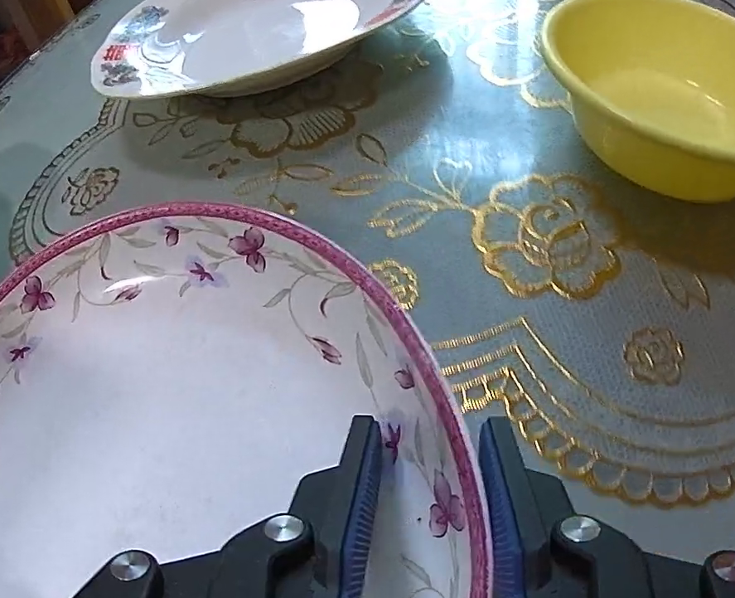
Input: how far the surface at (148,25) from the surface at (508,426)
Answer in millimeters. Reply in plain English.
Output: The distance of the surface at (148,25) from the surface at (508,426) is about 309 millimeters.
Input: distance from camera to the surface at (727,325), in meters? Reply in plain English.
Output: Measured from the camera, the surface at (727,325) is 0.138 meters away.
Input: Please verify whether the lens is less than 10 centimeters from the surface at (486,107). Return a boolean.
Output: False
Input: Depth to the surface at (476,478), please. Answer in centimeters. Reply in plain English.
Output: The estimated depth of the surface at (476,478) from the camera is 10.1 centimeters.
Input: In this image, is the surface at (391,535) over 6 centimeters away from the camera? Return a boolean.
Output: True
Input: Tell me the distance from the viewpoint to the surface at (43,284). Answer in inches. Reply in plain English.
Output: The distance from the camera to the surface at (43,284) is 6.6 inches.
